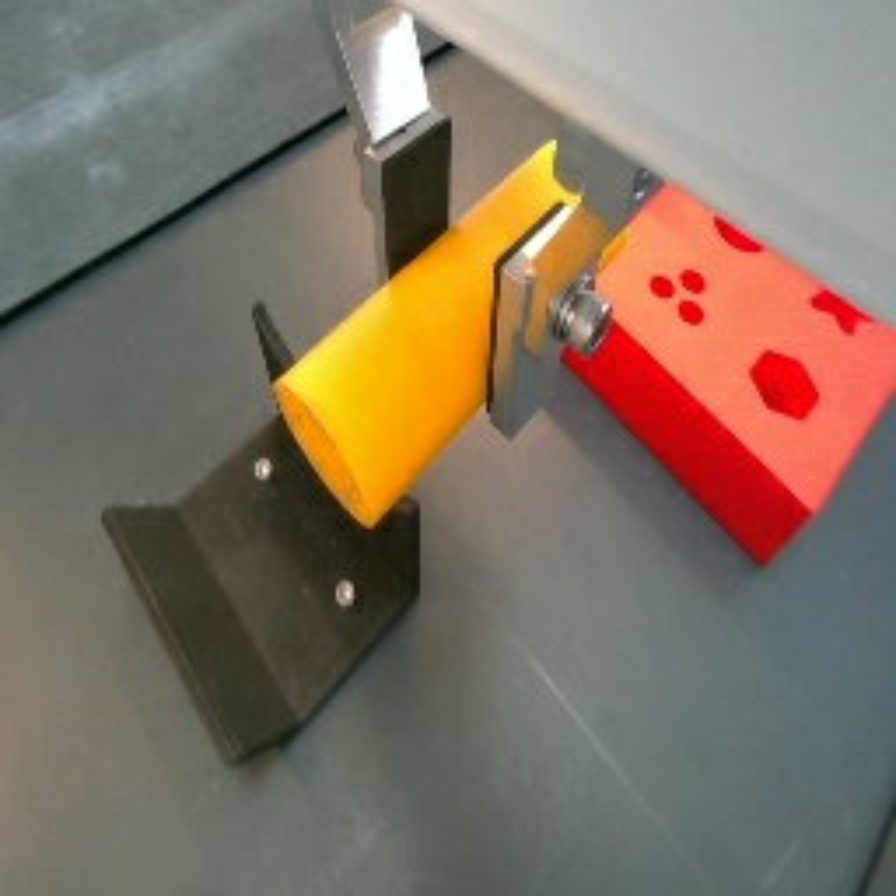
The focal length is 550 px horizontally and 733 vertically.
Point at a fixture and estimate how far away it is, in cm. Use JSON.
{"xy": [250, 596], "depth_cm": 28.2}
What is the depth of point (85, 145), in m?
0.37
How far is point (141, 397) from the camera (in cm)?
34.1
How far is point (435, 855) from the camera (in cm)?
24.2
